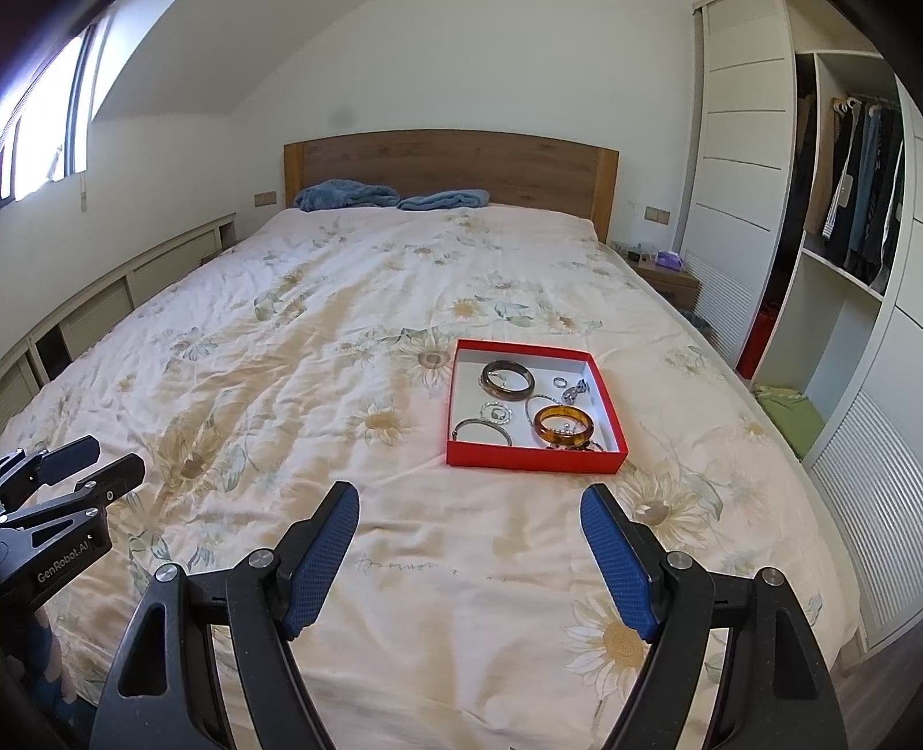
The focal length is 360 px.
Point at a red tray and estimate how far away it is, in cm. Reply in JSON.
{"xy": [535, 460], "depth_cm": 37.5}
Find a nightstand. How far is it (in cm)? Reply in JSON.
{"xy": [667, 276], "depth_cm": 156.9}
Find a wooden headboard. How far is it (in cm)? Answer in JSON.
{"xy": [450, 163], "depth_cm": 159.5}
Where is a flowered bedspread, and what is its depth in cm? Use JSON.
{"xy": [323, 324], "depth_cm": 61.0}
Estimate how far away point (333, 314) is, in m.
0.644
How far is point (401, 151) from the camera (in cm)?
155.8
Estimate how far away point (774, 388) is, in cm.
122.3
